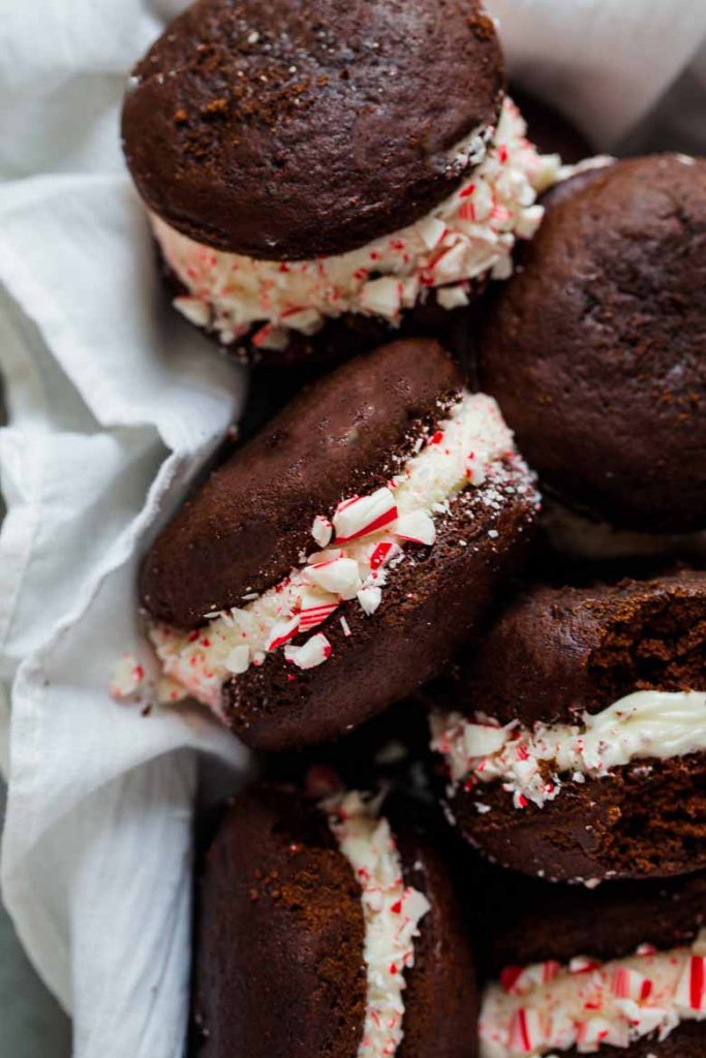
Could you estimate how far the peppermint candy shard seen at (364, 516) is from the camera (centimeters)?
around 26.9 centimeters
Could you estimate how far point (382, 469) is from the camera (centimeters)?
around 27.4 centimeters
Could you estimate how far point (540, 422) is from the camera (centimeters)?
around 30.0 centimeters
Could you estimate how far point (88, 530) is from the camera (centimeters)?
around 31.0 centimeters
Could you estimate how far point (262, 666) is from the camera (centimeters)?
around 28.0 centimeters
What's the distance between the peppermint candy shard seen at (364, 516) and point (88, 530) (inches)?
around 2.7 inches
